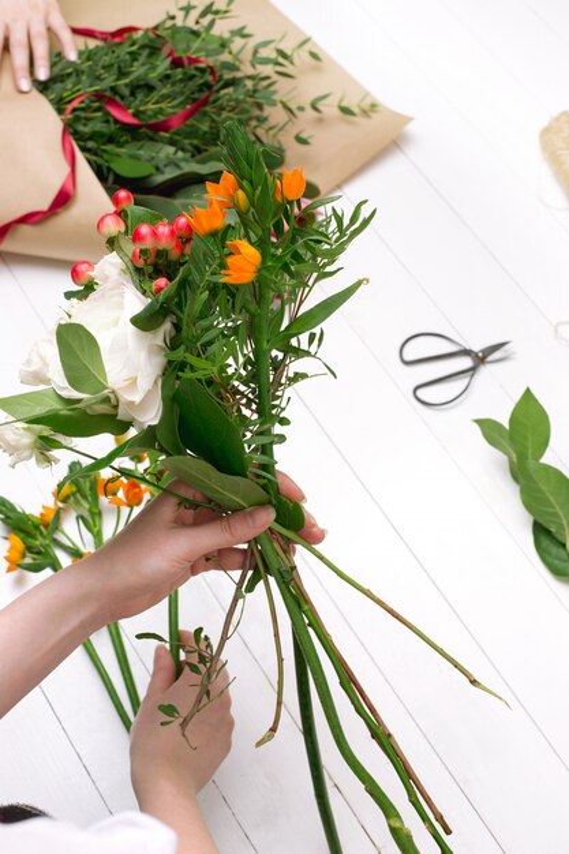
Which is nearest the camera out of the scissors at pixel (x=448, y=355) and the green leaf at pixel (x=217, y=483)?

The green leaf.

If I drew a straight line from the green leaf at pixel (x=217, y=483) to the scissors at pixel (x=448, y=355), how long would it be?

Approximately 0.65m.

is the cluster of red berries closer than 2m to the camera

Yes.

Is the green stem at pixel (x=386, y=607) located more distant from the camera compared to the surface at (x=400, y=640)?

No.

How far is the cluster of red berries at pixel (x=141, y=240) to the white flower at pixel (x=115, y=347)?

Approximately 0.07m.

Of the surface at (x=93, y=148) and the white flower at pixel (x=115, y=347), which is a longer way from the camera?

The surface at (x=93, y=148).

